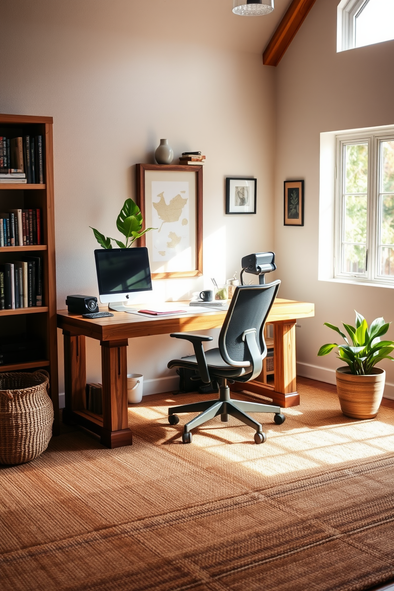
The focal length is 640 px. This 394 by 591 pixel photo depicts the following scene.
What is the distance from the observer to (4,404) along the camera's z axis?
351 centimetres

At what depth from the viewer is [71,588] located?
92.4 inches

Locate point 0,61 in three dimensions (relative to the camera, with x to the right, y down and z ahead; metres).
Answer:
(-1.26, -1.50, 4.10)

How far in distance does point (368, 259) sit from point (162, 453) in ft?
7.66

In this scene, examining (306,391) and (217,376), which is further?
(306,391)

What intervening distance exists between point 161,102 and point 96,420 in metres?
2.41

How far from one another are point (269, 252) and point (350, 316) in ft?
2.74

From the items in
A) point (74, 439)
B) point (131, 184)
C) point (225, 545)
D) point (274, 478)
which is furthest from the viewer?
point (131, 184)

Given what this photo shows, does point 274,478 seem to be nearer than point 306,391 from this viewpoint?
Yes

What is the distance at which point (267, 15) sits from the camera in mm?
5059

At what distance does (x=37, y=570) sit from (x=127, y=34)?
363 centimetres

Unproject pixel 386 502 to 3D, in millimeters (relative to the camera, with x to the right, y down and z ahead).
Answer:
(904, 986, 3043)

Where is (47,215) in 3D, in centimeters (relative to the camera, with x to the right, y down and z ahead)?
(-92, -50, 396)

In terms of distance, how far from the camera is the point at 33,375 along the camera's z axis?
395cm

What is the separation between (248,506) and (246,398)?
1.82 metres

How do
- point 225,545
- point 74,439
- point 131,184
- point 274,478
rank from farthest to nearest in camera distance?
point 131,184 > point 74,439 > point 274,478 > point 225,545

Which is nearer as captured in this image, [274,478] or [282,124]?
[274,478]

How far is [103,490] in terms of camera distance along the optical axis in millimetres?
3221

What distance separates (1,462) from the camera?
3.57 metres

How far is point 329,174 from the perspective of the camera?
5.23 meters

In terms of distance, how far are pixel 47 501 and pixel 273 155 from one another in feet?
11.8

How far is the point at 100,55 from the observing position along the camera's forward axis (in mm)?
4504

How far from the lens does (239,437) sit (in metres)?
3.97
